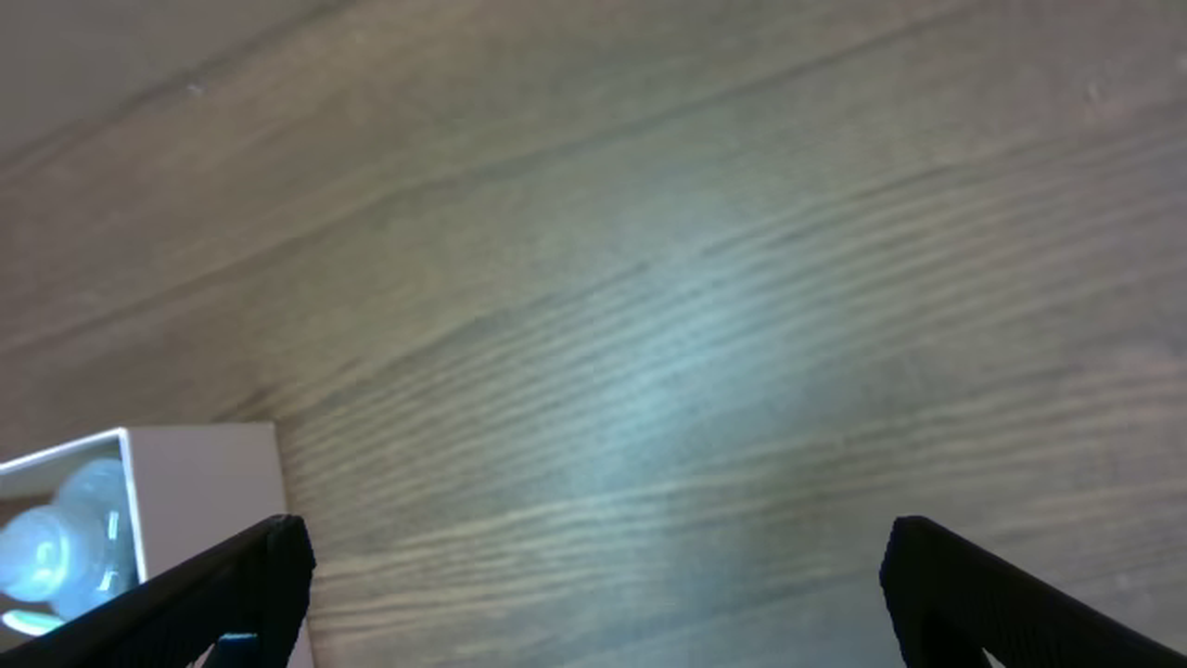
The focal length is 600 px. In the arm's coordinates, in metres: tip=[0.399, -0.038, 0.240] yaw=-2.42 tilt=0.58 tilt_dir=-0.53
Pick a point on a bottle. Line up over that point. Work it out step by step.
Bottle: pixel (67, 553)
Spot straight below the gripper: (679, 447)
Offset right in the image ≈ -0.270 m
Offset up in the image ≈ -0.046 m
Image right, in the arm's axes = (cos(yaw), sin(yaw)) = (cos(-2.42), sin(-2.42)) = (-0.751, -0.661)
Image up, in the arm's axes = (-sin(yaw), cos(yaw)) = (0.661, -0.751)
Move = offset right × image right + offset up × image up = -0.270 × (-0.751, -0.661) + (-0.046) × (0.661, -0.751) = (0.172, 0.213) m
New position = tip + move = (0.399, -0.038) + (0.172, 0.213) = (0.571, 0.175) m
Distance to move = √(0.172² + 0.213²) = 0.274 m
Already lined up (within 0.02 m)? 0.274 ≥ 0.02, so no
